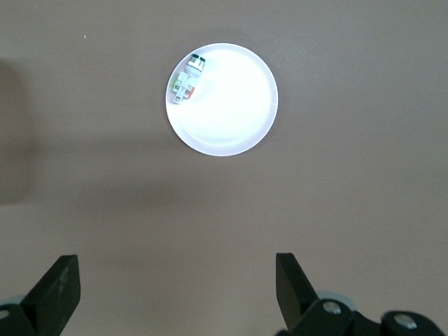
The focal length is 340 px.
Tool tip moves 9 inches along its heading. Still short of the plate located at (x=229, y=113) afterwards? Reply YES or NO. YES
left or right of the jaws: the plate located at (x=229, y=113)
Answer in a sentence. To bring the tool in line with the plate located at (x=229, y=113), nudge it right.
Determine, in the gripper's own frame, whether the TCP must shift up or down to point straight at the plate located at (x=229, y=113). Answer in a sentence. In the gripper's own frame, the vertical direction toward the plate located at (x=229, y=113) is up.
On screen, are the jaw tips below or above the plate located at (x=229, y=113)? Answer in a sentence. The jaw tips appear below the plate located at (x=229, y=113) in the shot.
